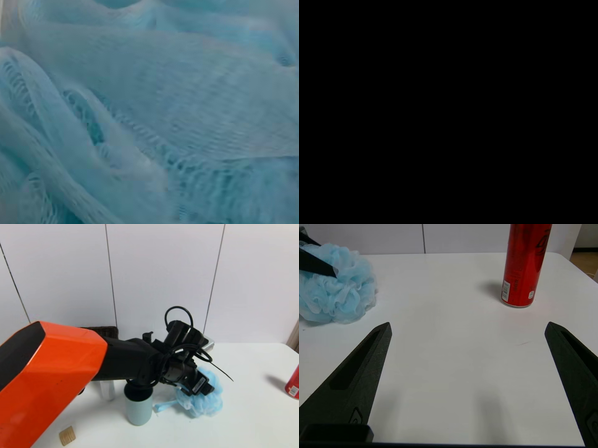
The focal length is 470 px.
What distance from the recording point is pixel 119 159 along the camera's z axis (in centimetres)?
8.8

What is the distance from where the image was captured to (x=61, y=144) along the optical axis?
8.9 cm

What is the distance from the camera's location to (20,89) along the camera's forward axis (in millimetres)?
91

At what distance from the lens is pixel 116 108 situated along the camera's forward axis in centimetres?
9.3

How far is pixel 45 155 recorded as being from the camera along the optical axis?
0.087 m

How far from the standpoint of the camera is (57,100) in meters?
0.090

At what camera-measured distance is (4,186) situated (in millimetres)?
90

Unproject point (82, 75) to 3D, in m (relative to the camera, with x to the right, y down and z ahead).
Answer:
(-0.014, -0.007, 0.095)

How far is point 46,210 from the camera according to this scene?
0.087m

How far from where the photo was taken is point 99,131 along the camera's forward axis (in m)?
0.091

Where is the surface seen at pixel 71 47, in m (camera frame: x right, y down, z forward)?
(-0.016, -0.014, 0.097)
